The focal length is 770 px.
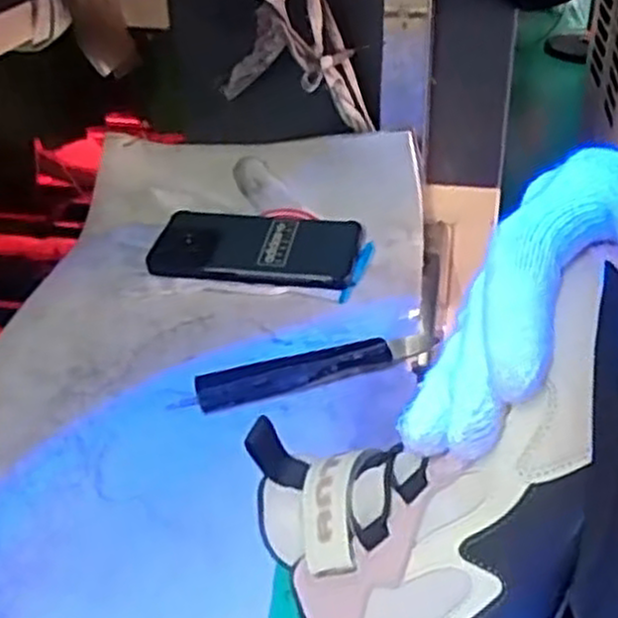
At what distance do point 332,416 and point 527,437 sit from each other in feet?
0.834

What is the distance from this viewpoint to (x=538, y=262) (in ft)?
0.804

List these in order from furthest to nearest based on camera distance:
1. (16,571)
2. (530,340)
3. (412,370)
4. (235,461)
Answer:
1. (412,370)
2. (235,461)
3. (16,571)
4. (530,340)

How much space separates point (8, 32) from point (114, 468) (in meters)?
0.299

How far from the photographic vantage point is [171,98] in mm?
764

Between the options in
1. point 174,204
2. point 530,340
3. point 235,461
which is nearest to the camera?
point 530,340

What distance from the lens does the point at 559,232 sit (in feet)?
0.812

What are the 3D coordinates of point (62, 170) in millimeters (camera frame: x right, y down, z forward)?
(-257, -148, 827)

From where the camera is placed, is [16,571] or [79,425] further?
[79,425]

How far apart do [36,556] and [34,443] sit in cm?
8.4

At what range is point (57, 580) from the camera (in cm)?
42.2

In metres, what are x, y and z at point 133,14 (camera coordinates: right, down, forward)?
(-0.155, -0.261, 0.670)

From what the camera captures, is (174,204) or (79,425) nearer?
(79,425)

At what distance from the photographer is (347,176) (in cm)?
66.1

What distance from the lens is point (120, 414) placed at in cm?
51.5

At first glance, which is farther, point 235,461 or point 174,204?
point 174,204

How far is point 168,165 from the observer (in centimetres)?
71.1

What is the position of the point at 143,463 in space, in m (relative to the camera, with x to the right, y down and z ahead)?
(-0.096, 0.088, 0.485)

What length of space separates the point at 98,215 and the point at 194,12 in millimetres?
203

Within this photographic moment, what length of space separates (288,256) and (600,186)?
1.261 feet

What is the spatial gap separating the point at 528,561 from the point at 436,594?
3.7cm

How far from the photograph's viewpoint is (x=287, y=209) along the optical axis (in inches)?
26.82

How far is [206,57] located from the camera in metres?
0.698
